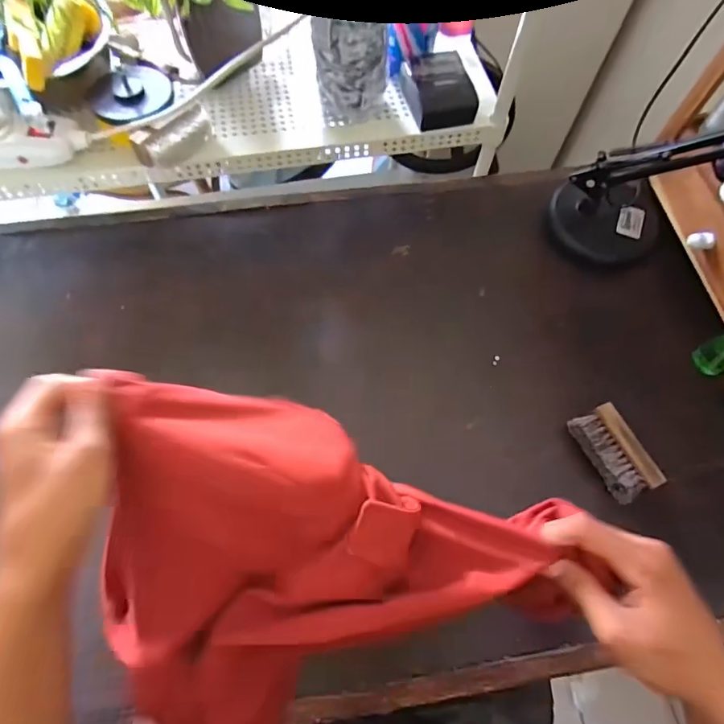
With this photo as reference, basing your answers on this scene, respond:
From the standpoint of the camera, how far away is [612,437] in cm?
48.1

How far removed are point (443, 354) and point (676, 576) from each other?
317mm

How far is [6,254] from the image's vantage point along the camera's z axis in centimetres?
59.6

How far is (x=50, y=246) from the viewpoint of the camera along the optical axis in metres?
0.60

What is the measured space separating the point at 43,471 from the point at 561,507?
0.38 m

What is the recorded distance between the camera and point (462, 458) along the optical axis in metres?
0.52

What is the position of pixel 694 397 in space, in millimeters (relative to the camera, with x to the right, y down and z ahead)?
(385, 41, 536)

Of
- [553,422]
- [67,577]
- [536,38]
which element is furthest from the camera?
[536,38]

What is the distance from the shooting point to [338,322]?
576 millimetres

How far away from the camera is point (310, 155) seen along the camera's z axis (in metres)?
0.59

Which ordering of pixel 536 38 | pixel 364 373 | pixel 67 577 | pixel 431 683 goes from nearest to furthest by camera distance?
1. pixel 67 577
2. pixel 431 683
3. pixel 364 373
4. pixel 536 38

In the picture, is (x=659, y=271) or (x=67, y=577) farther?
(x=659, y=271)

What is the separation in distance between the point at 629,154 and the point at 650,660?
49.4 centimetres

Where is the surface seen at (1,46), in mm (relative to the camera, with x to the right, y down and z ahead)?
(-445, -390, 572)

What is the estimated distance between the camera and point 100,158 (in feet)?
1.87

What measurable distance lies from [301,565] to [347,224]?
0.43 meters

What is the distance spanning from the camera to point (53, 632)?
0.31 m

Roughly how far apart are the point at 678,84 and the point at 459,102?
0.30 metres

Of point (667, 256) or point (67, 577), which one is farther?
point (667, 256)

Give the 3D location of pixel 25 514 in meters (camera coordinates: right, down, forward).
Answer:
(-0.215, 0.097, 0.295)

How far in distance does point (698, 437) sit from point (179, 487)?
0.54 m

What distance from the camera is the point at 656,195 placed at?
1.984 ft

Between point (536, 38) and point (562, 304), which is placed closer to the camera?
point (562, 304)
